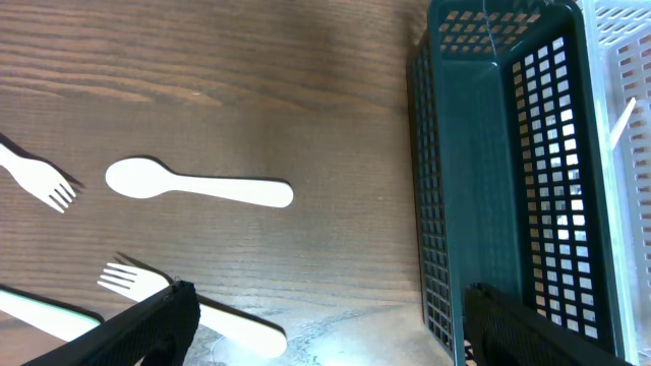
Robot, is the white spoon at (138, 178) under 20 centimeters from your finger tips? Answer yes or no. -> no
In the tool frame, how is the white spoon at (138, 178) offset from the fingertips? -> left: 16.4 centimeters, down: 5.0 centimeters, forward: 18.7 centimeters
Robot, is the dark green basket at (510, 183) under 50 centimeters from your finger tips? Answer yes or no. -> yes
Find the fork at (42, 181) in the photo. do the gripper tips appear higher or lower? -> lower
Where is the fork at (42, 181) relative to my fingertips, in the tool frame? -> left: 23.9 centimeters, down: 4.7 centimeters, forward: 17.4 centimeters
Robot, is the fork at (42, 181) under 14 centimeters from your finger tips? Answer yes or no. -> no
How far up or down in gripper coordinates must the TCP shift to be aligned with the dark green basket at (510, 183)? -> down: 7.2 centimeters
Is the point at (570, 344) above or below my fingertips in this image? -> below
